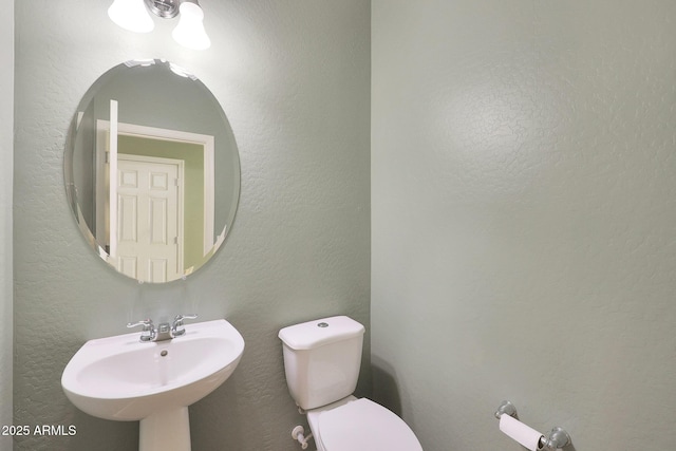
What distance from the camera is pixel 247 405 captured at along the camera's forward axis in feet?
4.55

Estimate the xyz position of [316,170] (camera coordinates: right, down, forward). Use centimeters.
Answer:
(-12, -29, 158)

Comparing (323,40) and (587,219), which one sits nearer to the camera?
(587,219)

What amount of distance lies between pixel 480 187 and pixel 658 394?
788mm

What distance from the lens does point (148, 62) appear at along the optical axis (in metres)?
1.18

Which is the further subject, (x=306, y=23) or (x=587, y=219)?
(x=306, y=23)

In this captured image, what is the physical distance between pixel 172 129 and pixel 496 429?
1.77 metres

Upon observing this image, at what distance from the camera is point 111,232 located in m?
1.13

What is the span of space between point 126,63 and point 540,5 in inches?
59.7

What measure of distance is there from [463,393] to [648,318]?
72 centimetres

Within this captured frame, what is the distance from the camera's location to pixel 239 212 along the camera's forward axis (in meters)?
1.37

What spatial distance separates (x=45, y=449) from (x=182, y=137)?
1.23 meters

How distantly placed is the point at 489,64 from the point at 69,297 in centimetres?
180

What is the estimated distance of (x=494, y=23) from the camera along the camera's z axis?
3.76ft

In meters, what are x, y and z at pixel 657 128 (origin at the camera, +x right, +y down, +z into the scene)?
(0.85, -0.26, 0.79)

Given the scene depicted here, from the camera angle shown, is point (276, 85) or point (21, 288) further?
point (276, 85)

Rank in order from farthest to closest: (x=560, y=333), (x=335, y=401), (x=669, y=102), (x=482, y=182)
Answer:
(x=335, y=401) > (x=482, y=182) > (x=560, y=333) > (x=669, y=102)

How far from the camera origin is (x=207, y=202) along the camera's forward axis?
4.33 ft

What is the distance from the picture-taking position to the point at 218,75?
1314 millimetres

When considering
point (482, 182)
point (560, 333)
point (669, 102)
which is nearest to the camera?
point (669, 102)

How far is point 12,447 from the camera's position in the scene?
0.99 metres

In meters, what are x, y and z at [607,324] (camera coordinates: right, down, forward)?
(0.80, 0.29, 0.88)

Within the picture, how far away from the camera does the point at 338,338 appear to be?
138 cm
